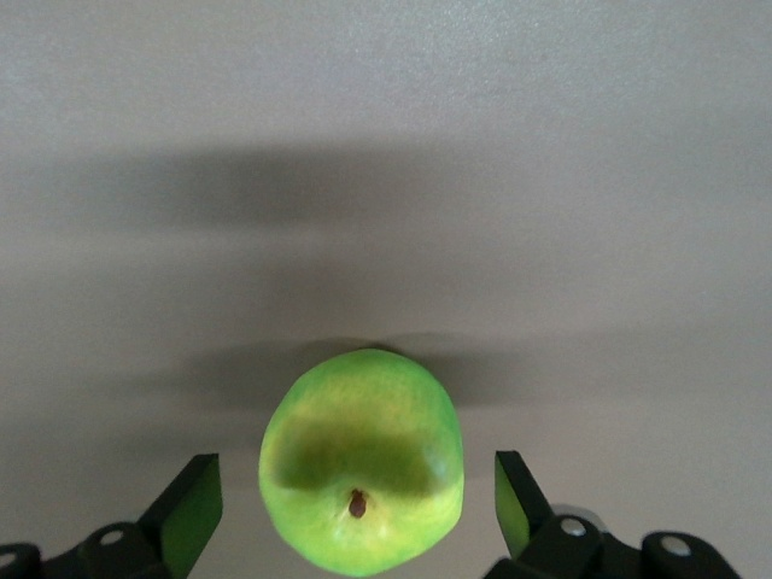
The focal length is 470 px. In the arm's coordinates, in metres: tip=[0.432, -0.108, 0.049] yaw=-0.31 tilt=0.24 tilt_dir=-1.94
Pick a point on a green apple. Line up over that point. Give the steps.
Green apple: pixel (360, 469)
Going straight down, the gripper lands at: (358, 459)
Offset right in the picture ≈ 0.000 m
Offset up in the picture ≈ -0.004 m
Picture right, in the arm's axes = (cos(yaw), sin(yaw)) = (cos(-0.31), sin(-0.31)) = (0.952, -0.305)
Picture up, in the arm's axes = (-sin(yaw), cos(yaw)) = (0.305, 0.952)
Move = offset right · picture right + offset up · picture up = 0.000 · (0.952, -0.305) + (-0.004) · (0.305, 0.952) = (-0.001, -0.004) m
Target = tip + move = (0.432, -0.108) + (-0.001, -0.004) = (0.431, -0.112) m
Length of the move = √((-0.001)² + (-0.004)²) = 0.004 m
Lined up before the move (within 0.02 m)? 0.004 < 0.02, so yes
